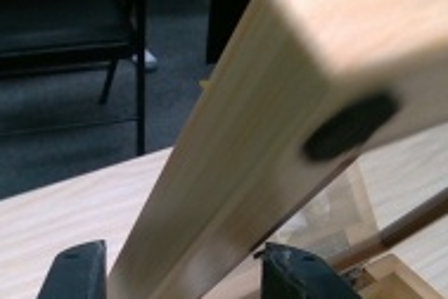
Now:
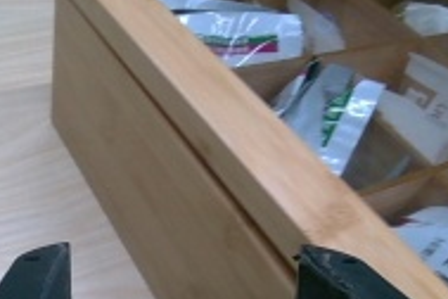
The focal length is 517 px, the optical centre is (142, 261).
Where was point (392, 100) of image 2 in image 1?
out of view
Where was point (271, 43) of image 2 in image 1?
out of view
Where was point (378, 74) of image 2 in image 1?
out of view
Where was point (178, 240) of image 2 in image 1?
out of view
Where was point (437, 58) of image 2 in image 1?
out of view
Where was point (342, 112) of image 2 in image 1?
out of view
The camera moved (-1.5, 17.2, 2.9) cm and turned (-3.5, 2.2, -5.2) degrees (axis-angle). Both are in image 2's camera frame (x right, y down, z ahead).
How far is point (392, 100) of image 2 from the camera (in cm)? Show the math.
Match in image 1: out of view, so can't triangulate
Depth ≈ 21.4 cm
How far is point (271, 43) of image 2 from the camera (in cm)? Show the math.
Match in image 1: out of view, so can't triangulate
Depth ≈ 20.5 cm
